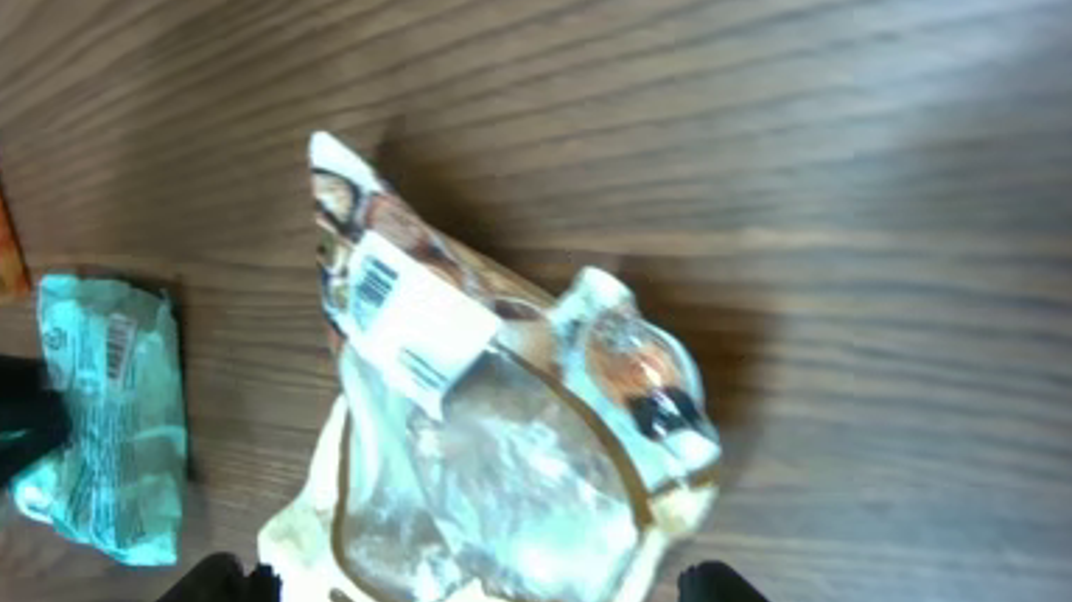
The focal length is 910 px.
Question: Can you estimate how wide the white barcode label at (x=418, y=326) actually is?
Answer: About 4.5 centimeters, judging by the image.

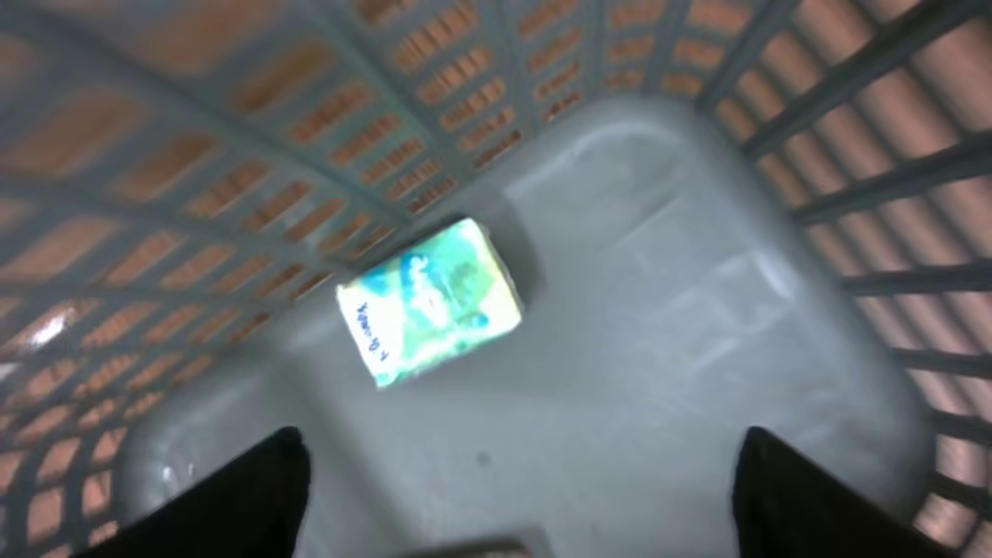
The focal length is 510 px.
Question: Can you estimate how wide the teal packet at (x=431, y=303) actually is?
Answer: About 5.2 centimeters, judging by the image.

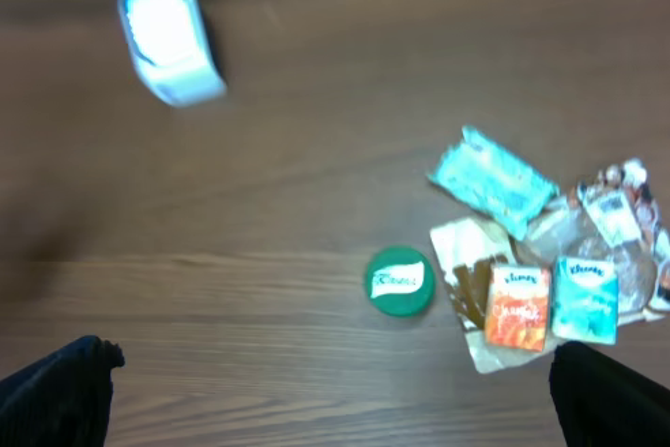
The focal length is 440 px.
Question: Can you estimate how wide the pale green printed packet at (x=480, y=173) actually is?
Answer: About 6.8 centimeters, judging by the image.

